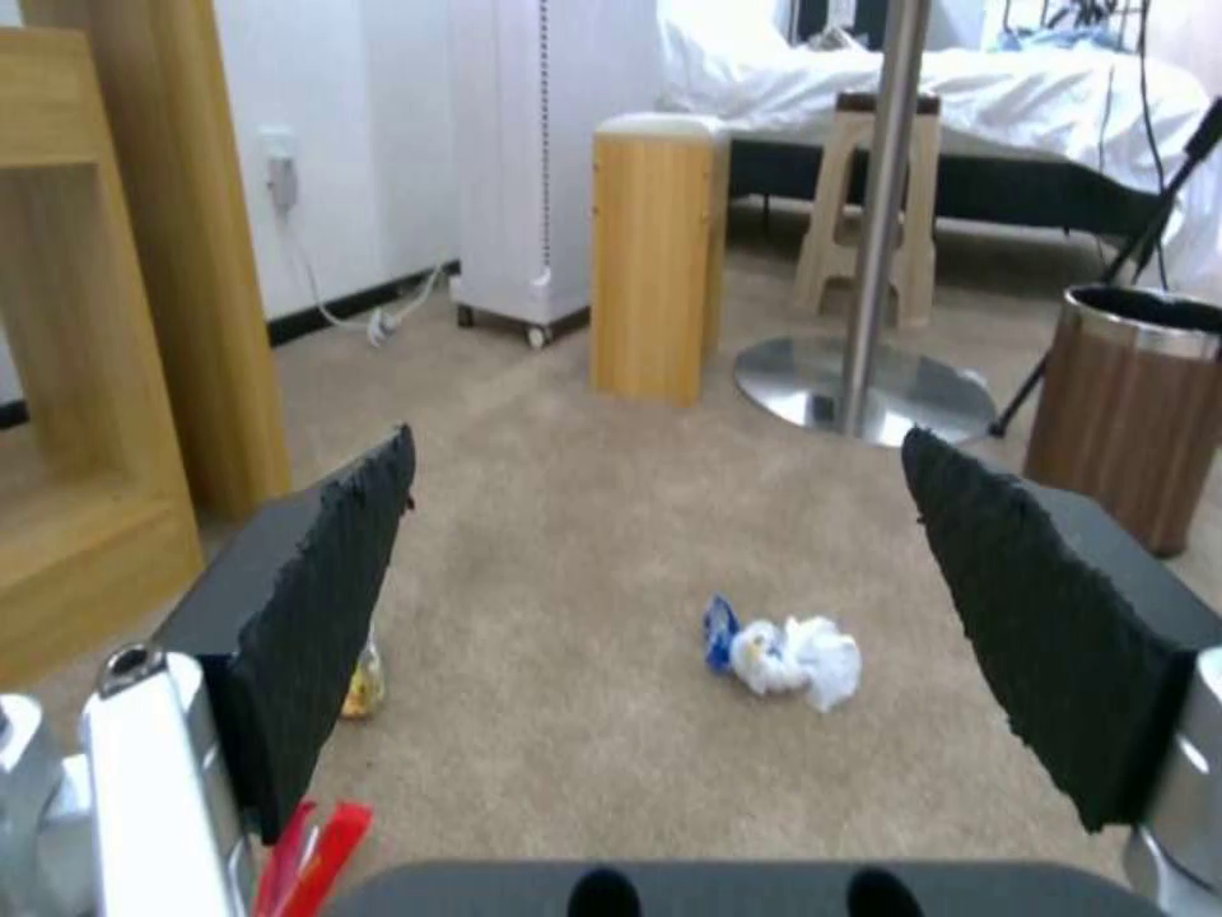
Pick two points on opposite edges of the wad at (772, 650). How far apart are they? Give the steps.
Actual size ≈ 17.7 cm
Edges: (706, 632), (861, 675)
Size in pixels = √((861 - 706)² + (675 - 632)²) = 161 px
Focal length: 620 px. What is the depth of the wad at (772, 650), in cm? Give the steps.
Distance from the camera = focal length × actual size / size in pixels = 620 × 17.7 / 161 = 68.2 cm
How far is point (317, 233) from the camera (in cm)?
166.6
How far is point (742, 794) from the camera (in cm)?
60.8
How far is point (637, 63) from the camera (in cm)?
174.3
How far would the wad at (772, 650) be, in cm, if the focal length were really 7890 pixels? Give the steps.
Distance from the camera = focal length × actual size / size in pixels = 7890 × 17.7 / 161 = 867.4 cm
